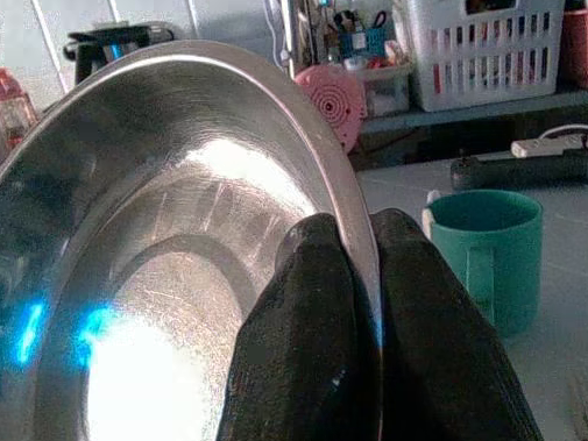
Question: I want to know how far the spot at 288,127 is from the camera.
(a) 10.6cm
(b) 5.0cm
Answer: a

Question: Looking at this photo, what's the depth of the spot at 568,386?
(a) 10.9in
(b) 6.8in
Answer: a

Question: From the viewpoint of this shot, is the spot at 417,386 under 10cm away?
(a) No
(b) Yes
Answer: b

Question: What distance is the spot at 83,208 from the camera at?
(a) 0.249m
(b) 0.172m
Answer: b

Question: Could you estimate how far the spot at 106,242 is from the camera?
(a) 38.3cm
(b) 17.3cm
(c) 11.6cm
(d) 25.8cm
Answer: b

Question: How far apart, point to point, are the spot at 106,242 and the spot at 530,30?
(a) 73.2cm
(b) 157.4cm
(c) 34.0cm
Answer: a

